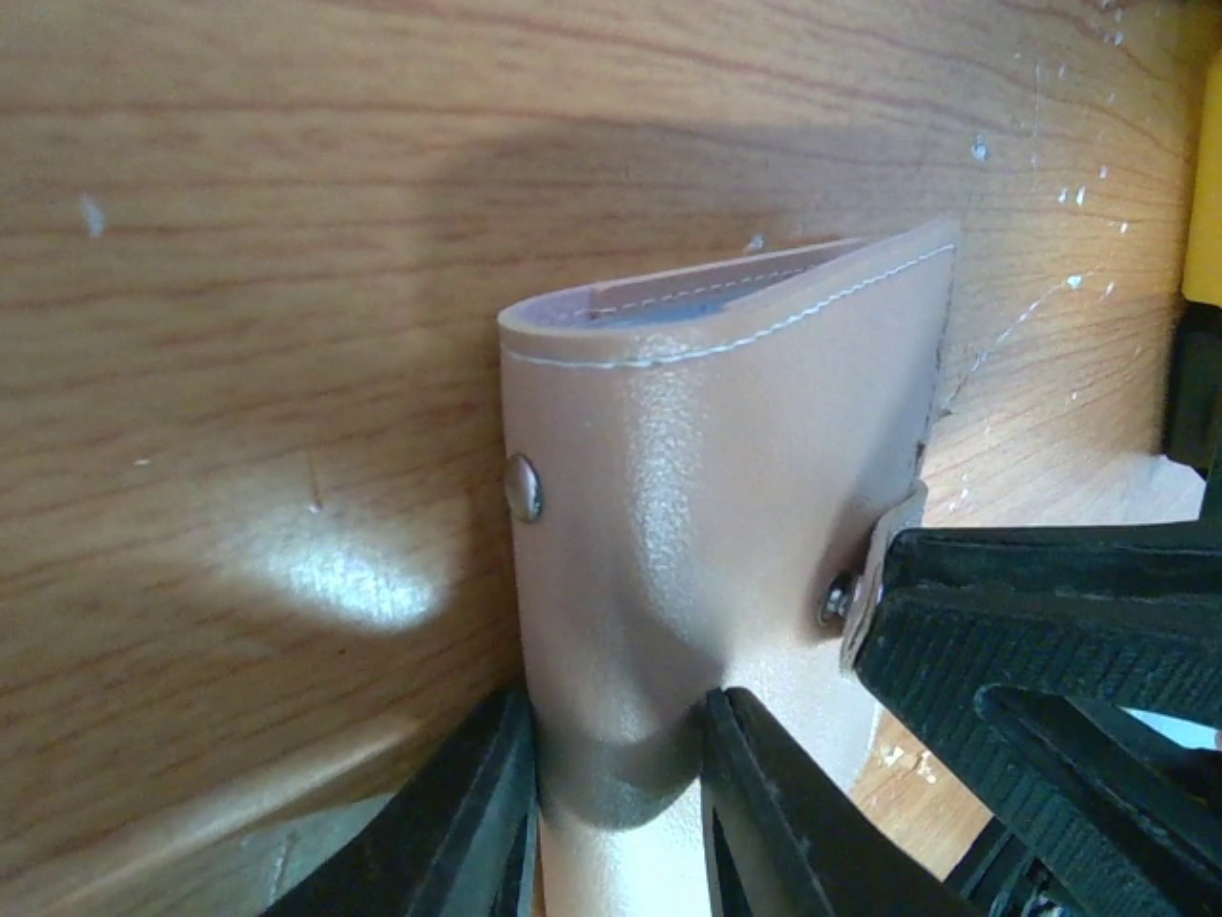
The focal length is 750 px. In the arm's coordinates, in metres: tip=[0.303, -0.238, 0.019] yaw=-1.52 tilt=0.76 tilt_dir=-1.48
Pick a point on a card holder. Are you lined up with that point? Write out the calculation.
Card holder: pixel (726, 442)
Spot straight below the gripper: (615, 734)
Error right in the picture ~ 0.006 m
Error up in the picture ~ 0.042 m
Picture right, in the arm's axes = (cos(yaw), sin(yaw)) = (cos(-1.52), sin(-1.52)) = (0.051, -0.999)
Picture up, in the arm's axes = (-sin(yaw), cos(yaw)) = (0.999, 0.051)
Move = error right * picture right + error up * picture up = 0.006 * (0.051, -0.999) + 0.042 * (0.999, 0.051) = (0.042, -0.004) m
Goal = tip + move = (0.303, -0.238) + (0.042, -0.004) = (0.345, -0.242) m
Length of the move = sqrt(0.042**2 + (-0.004)**2) = 0.042 m
Lined up (within 0.02 m)? 0.042 >= 0.02, so no
